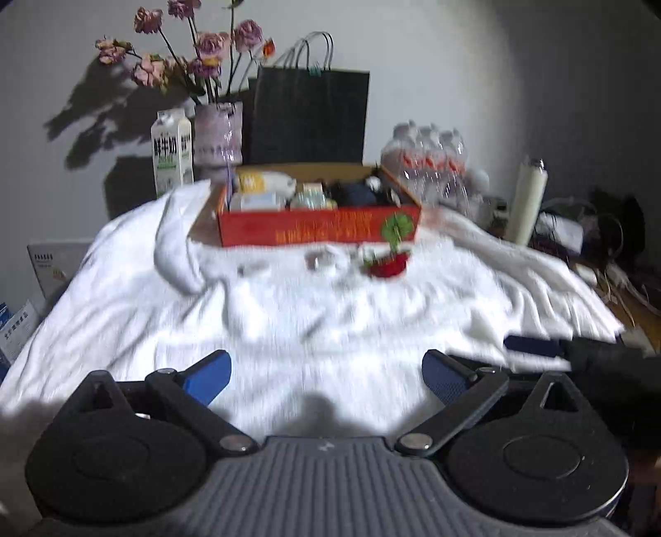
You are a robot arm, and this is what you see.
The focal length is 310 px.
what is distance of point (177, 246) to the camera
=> Somewhere near 420 millimeters.
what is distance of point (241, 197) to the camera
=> Somewhere near 464 millimeters.
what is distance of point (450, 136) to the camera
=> Somewhere near 719 millimeters.
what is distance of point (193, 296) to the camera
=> Somewhere near 338 millimeters.
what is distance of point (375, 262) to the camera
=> Somewhere near 419 millimeters.
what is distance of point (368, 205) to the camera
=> Somewhere near 542 millimeters.
